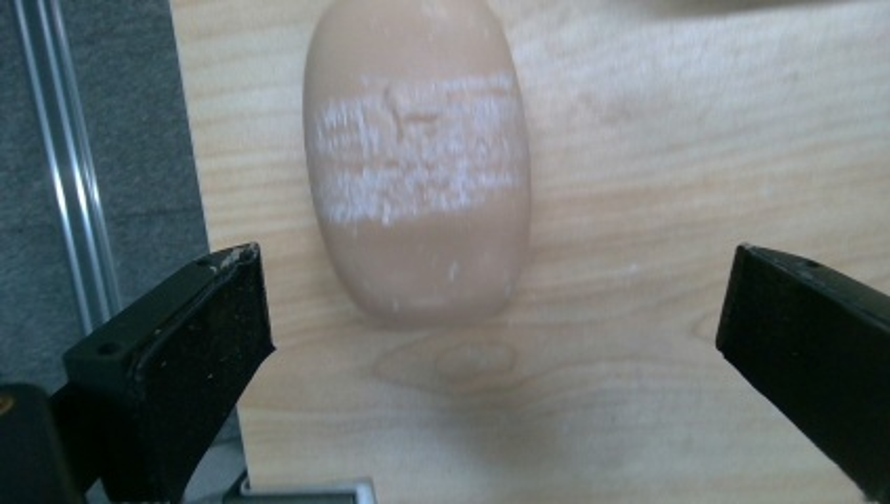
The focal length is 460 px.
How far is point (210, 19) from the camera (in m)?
0.136
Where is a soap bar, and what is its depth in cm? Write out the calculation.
Location: (416, 116)
Edges: (307, 162), (527, 162)
Apparent size = 527 - 307 = 220 px
Real size ≈ 5.5 cm
Depth = focal length · real size / apparent size = 460 · 5.5 / 220 = 11.5 cm
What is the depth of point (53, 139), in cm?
81.8
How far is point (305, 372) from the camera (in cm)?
14.6
